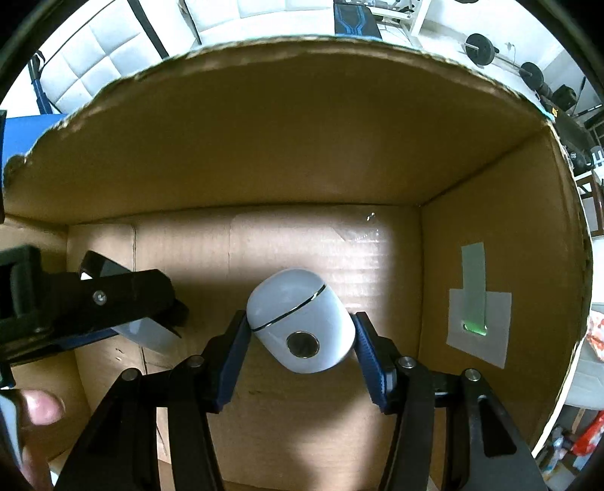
Q1. Could you check which is nearer to the camera, the spot at pixel (290, 290) or the spot at pixel (244, 366)? Reply in plain English.
A1. Of the spot at pixel (290, 290) and the spot at pixel (244, 366), the camera is closer to the spot at pixel (290, 290).

Q2. So which is further, the spot at pixel (403, 144) or the spot at pixel (303, 316)? Reply in plain English.
A2. Of the spot at pixel (403, 144) and the spot at pixel (303, 316), the one sitting further away is the spot at pixel (303, 316).

Q3. For the log: distance between the spot at pixel (271, 173) and the spot at pixel (333, 181)? Reply in plain English.
A3. The estimated distance from the spot at pixel (333, 181) to the spot at pixel (271, 173) is 2.9 cm.

Q4. does the spot at pixel (271, 173) exceed 4.8 cm in distance from the camera
(yes/no)
A4. Yes

Q5. Tell me how far it is between the spot at pixel (403, 144) and the spot at pixel (244, 366). Reply in plain English.
A5. The Euclidean distance from the spot at pixel (403, 144) to the spot at pixel (244, 366) measures 14.3 cm.

